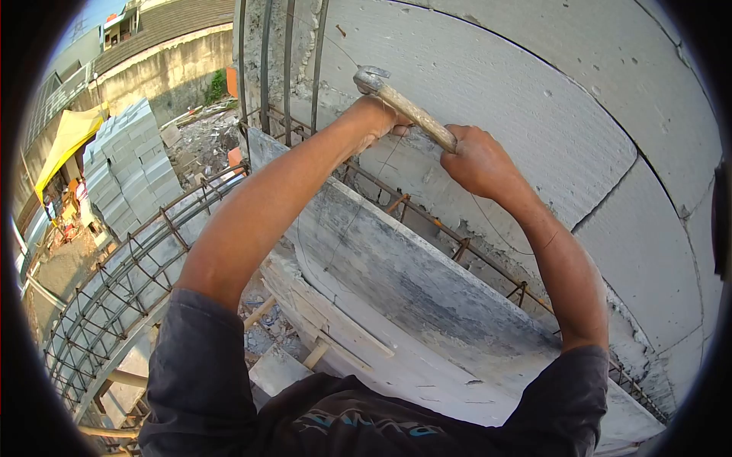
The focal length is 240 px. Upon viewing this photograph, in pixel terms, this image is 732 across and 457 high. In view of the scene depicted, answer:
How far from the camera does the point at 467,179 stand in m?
0.253

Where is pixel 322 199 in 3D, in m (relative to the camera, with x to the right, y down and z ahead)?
(-0.074, -0.034, 0.351)

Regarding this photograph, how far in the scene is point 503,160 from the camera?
22.9 centimetres

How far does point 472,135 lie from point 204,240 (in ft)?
0.995

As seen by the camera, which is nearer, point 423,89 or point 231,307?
point 231,307

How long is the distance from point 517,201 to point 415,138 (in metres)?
0.210

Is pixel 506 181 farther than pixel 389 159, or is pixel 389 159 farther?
pixel 389 159

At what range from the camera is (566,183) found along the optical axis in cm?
24.8

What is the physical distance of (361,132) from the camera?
0.273 meters

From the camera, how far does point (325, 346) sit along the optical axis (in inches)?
49.08

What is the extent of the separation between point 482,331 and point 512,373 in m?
0.152

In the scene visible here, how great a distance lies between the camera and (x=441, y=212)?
0.426 metres

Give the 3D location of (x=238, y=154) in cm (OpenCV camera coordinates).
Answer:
(-48.5, -24.6, 73.1)

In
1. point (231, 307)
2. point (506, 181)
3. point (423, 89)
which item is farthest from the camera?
point (423, 89)

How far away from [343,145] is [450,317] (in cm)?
29.1

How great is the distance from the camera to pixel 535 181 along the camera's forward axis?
281 mm

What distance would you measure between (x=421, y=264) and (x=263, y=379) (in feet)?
4.214

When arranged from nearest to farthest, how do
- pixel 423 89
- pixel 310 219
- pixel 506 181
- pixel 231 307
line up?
1. pixel 231 307
2. pixel 506 181
3. pixel 423 89
4. pixel 310 219

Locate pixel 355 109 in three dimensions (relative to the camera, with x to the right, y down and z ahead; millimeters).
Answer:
(-20, -143, 273)

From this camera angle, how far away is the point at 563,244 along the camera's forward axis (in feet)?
0.638

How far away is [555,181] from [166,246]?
90.1cm

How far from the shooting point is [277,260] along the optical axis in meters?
0.680

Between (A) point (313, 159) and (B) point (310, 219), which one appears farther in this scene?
(B) point (310, 219)
